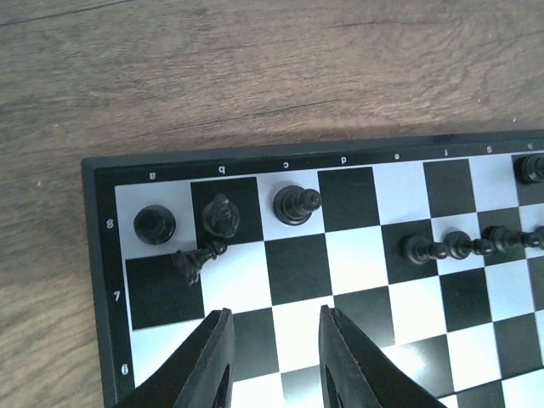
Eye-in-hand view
> Could you tell me the width of the black pawn seen at (420, 250), in centimetres? Just the number.
1.3
> Compute the real length of the black pawn seen at (420, 250). In centimetres, please. Just the number.
2.2
> From where this photo was taken, how far away is the black pawn seen at (420, 250), in centimetres? Just the number.
17.3
